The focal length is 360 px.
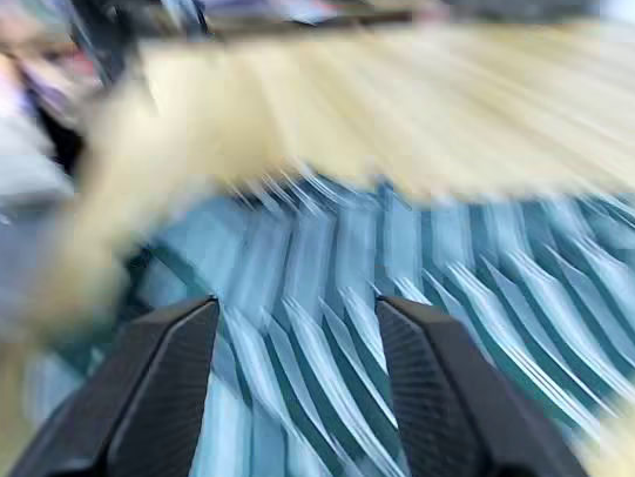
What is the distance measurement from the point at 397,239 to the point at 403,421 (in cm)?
20.2

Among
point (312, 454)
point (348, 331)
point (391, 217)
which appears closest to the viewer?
point (312, 454)

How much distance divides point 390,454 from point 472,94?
0.51 meters

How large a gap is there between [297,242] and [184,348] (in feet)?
0.67

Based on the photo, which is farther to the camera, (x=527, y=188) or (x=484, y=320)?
(x=527, y=188)

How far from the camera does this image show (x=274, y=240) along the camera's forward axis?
28.1 centimetres

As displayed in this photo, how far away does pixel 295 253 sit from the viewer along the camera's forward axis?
0.27m

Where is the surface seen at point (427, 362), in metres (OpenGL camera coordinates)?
(0.021, -0.024, -0.067)

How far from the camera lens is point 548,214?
28.7 centimetres

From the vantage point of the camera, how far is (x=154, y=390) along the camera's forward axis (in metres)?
0.06

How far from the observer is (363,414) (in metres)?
0.17

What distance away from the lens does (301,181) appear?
349 mm

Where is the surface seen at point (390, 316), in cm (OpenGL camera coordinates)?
(1.8, -2.0, -8.9)

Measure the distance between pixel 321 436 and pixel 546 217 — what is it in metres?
0.23

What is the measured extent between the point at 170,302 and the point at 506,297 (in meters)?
0.22

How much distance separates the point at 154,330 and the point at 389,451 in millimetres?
140

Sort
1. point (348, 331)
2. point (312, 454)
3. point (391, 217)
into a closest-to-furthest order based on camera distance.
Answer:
point (312, 454), point (348, 331), point (391, 217)

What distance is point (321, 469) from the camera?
0.514ft

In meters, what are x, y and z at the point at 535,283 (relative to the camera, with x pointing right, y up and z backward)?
(0.138, -0.029, -0.232)

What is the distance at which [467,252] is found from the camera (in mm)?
259

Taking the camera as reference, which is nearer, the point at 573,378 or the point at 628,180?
the point at 573,378

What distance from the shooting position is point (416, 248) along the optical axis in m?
0.26

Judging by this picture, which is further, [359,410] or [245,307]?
[245,307]
